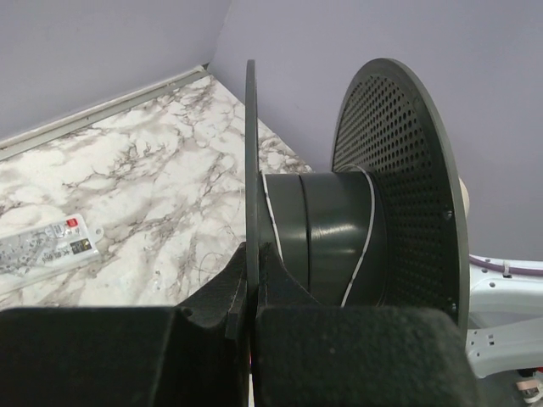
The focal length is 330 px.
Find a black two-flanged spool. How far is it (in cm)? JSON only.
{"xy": [379, 220], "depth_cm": 16.3}
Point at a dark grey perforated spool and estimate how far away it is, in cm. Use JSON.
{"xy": [391, 135], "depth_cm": 15.7}
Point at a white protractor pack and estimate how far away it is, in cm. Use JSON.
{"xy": [38, 253], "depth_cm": 46.0}
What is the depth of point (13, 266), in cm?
43.9
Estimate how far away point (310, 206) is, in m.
0.168
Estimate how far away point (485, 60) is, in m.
0.573
